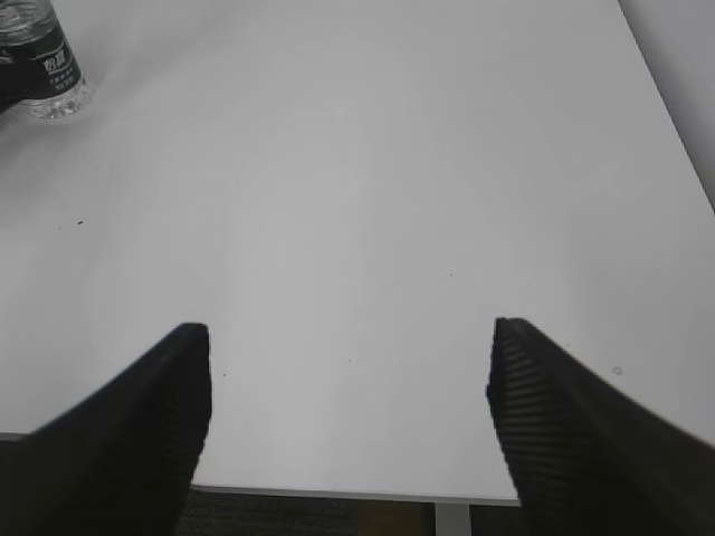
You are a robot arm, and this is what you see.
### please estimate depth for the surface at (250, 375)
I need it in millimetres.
It's roughly 359 millimetres from the lens.

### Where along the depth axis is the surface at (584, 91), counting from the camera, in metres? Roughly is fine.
Its depth is about 0.54 metres.

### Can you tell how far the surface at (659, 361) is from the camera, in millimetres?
Roughly 376 millimetres.

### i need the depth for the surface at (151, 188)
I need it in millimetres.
Maybe 449 millimetres.

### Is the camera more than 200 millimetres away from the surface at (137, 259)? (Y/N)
Y

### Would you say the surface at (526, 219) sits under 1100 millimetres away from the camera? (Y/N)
Y

